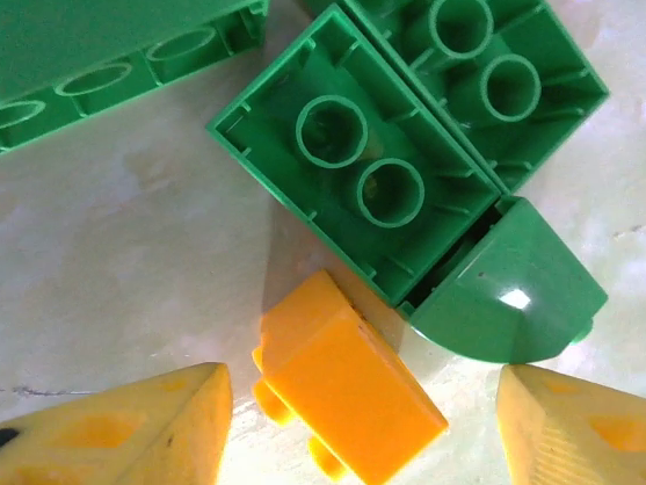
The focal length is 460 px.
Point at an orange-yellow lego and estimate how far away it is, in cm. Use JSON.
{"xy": [347, 396], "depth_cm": 7.9}
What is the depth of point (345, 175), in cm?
9.0
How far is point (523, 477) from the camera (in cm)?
8.1
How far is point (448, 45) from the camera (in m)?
0.10
